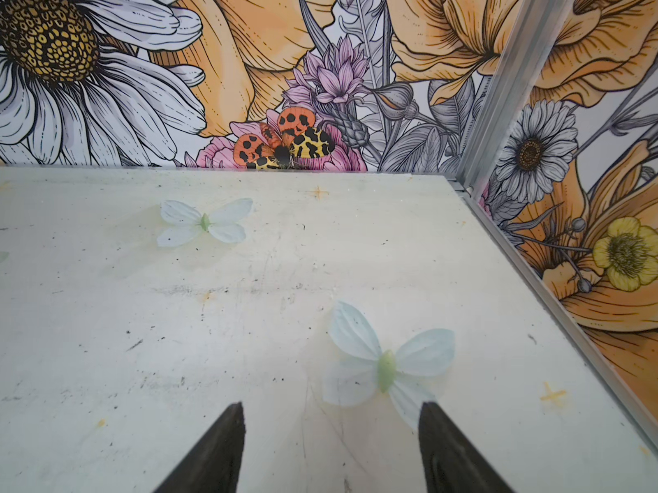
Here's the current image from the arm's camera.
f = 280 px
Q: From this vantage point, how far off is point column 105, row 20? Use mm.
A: 325 mm, roughly.
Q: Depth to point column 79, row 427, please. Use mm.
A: Around 163 mm.
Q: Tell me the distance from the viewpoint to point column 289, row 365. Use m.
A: Somewhere near 0.200 m.
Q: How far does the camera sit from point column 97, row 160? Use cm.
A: The depth is 41.6 cm.
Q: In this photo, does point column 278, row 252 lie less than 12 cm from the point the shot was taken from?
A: No
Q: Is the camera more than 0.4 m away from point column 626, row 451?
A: No
